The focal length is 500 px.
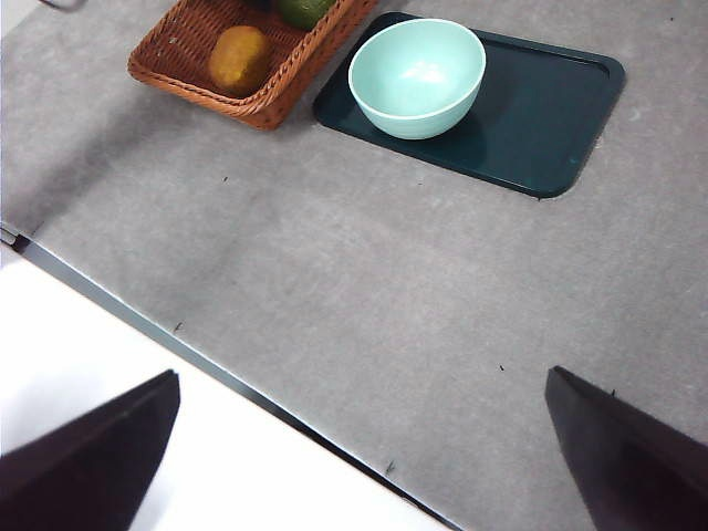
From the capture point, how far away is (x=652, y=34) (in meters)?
0.48

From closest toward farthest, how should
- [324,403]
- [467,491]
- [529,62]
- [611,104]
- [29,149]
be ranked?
[467,491] < [324,403] < [611,104] < [529,62] < [29,149]

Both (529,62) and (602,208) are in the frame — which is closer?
(602,208)

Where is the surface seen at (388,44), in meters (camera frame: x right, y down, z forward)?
(0.025, -0.208, 0.475)

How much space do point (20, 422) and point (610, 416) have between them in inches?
19.25

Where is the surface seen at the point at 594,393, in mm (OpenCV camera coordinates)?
(48, 27, 105)

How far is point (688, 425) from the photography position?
1.068 feet

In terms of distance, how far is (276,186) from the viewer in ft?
1.60

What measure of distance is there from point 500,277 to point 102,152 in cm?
45.3

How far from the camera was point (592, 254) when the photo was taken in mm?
391

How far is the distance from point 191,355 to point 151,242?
13.0cm

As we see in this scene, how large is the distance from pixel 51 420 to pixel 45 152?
322 mm

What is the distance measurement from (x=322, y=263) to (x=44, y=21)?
608mm

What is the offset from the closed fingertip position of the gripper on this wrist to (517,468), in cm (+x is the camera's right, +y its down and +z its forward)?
(10.2, 10.7, 21.2)

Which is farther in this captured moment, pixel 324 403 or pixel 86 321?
pixel 86 321

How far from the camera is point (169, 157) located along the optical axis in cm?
53.5

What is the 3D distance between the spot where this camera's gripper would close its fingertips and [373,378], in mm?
266

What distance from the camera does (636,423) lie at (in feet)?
0.30

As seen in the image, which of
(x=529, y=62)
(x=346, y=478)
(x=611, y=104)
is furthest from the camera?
(x=529, y=62)

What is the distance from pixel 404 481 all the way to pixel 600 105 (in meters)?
0.36

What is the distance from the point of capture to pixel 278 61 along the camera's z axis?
55.3 centimetres

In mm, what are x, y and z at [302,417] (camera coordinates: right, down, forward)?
(-46, 117, 381)

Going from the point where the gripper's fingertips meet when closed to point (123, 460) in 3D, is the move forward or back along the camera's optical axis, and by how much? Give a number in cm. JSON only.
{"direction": "back", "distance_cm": 2.4}

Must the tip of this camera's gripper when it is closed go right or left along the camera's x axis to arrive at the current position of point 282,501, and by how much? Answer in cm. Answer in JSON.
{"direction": "left", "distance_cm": 5.8}

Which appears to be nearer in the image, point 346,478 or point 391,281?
point 346,478

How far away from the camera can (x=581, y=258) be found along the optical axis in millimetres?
392

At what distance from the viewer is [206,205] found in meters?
0.49
